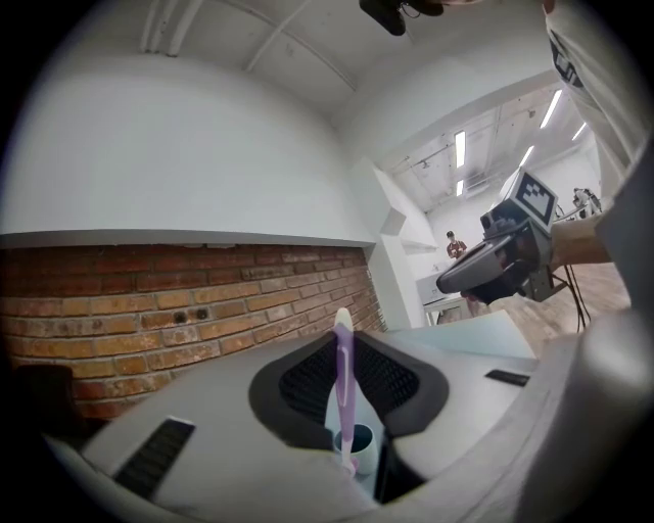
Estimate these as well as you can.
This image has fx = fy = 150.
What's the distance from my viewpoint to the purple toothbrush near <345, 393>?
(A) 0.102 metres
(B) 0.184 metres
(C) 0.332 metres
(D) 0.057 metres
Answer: (A) 0.102 metres
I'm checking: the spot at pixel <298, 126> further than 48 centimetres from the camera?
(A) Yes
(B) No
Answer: (A) Yes
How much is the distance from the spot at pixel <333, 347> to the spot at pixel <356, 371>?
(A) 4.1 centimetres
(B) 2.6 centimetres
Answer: (B) 2.6 centimetres
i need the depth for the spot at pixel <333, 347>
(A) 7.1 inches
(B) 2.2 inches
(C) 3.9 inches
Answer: (C) 3.9 inches
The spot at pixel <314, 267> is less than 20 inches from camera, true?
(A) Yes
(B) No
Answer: (B) No
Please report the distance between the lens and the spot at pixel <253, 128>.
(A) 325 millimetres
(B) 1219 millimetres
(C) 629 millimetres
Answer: (C) 629 millimetres
